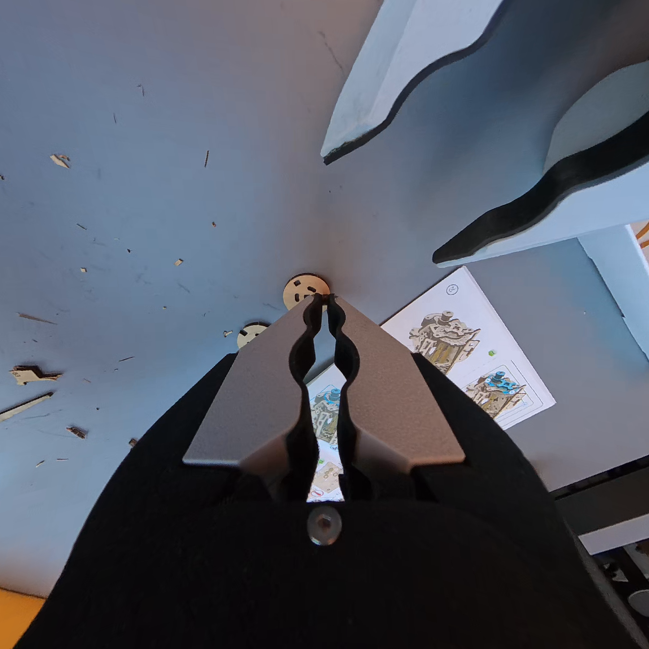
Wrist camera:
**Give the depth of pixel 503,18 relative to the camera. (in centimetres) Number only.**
10.5

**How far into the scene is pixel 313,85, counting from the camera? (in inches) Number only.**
4.5

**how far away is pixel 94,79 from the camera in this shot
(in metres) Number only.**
0.112

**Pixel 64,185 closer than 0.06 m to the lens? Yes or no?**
No.

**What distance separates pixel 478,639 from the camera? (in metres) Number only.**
0.039

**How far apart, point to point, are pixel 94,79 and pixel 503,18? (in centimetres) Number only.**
15.5

